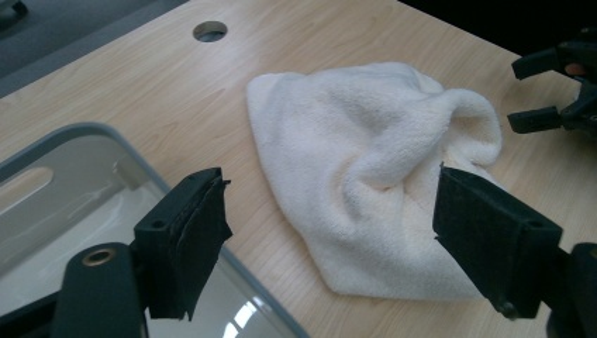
Query: Please estimate how far the towel at (373,175) lies from pixel (455,278). Measure in meters.
Result: Roughly 0.090 meters in a straight line.
Query: Could you check which is nearer to the camera, pixel (187,172) or the towel at (373,175)?
Result: Looks like the towel at (373,175).
Query: Which one is more in the foreground, pixel (455,278) or pixel (499,299)?
Result: That would be pixel (499,299).
Query: How far back from the lens is pixel (359,95) in meters?
Result: Maybe 0.238 meters.
Query: What's the range from the camera to pixel (427,152) in meters?
Result: 0.196 meters, roughly.
Query: Range to pixel (64,117) in meters?
Result: Pixel (64,117) sits about 0.353 meters away.
